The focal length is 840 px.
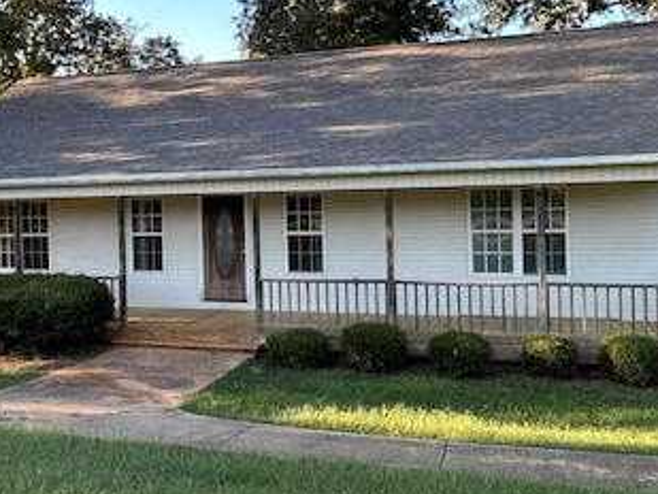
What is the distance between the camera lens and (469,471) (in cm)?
669

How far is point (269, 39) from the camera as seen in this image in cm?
2992

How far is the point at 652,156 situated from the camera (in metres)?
10.7

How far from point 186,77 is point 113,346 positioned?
25.0ft

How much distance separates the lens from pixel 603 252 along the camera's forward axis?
13.2m

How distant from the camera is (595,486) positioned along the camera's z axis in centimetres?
645

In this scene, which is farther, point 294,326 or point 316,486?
point 294,326

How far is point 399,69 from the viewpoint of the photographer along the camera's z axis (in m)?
16.7

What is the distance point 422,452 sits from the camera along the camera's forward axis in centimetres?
732

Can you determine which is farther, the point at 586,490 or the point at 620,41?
the point at 620,41

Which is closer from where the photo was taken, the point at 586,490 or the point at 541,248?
the point at 586,490

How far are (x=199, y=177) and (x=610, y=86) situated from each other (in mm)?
6964

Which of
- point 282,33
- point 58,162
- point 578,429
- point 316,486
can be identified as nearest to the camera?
point 316,486

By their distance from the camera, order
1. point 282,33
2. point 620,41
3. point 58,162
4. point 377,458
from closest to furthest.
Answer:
point 377,458 → point 58,162 → point 620,41 → point 282,33

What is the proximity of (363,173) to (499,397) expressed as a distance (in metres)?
3.32

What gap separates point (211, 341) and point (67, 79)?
31.4 ft

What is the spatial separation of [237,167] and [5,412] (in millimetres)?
5043

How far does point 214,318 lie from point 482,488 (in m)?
8.18

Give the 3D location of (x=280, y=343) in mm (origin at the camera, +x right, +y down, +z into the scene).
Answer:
(-677, 1281, 11348)

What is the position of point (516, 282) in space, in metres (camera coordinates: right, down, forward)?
(2.73, 0.50, 13.24)

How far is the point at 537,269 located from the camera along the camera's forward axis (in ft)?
42.3

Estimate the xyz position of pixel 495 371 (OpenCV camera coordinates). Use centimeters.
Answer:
(207, 158, 1140)

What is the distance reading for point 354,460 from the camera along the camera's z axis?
269 inches
